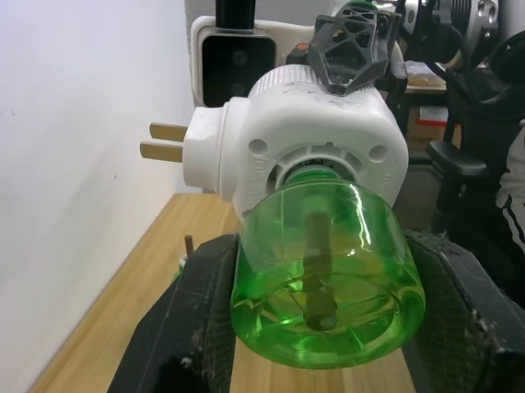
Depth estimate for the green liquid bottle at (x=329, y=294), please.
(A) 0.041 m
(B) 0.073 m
B
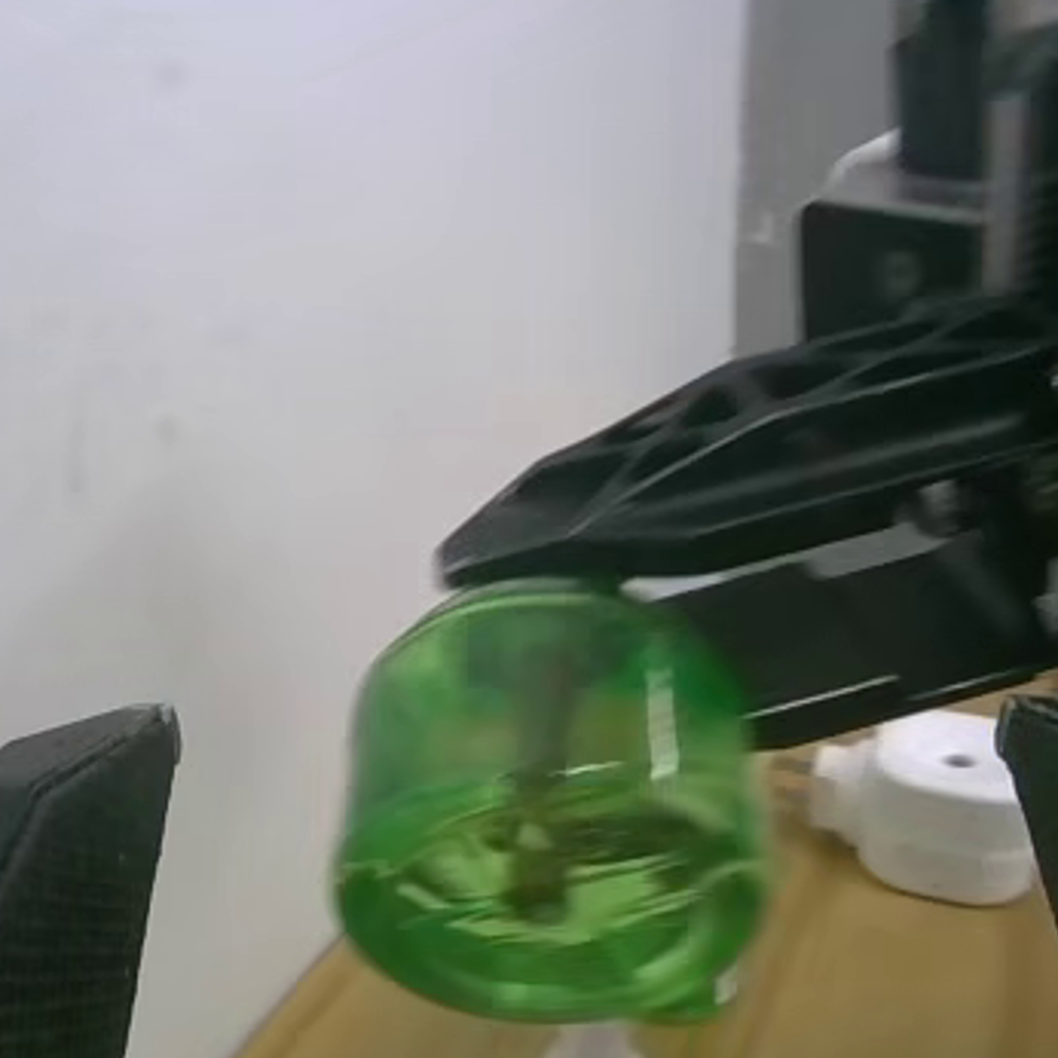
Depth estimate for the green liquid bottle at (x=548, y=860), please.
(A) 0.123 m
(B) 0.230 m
A
